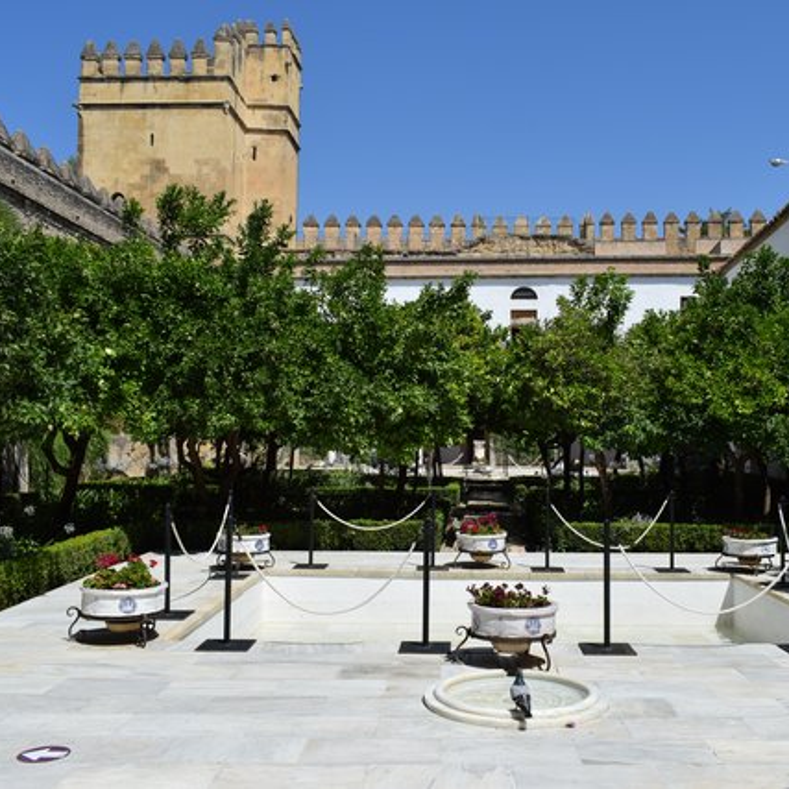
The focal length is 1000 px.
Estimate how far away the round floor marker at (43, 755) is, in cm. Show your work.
Edge pixels: (16, 757), (71, 751)
Physical span across the line of sight ≈ 32.9 cm
Span in the image = sqrt((71 - 16)^2 + (757 - 751)^2) = 55 px
Depth = focal length * physical span / span in the image = 1000 * 32.9 / 55 = 598.2 cm
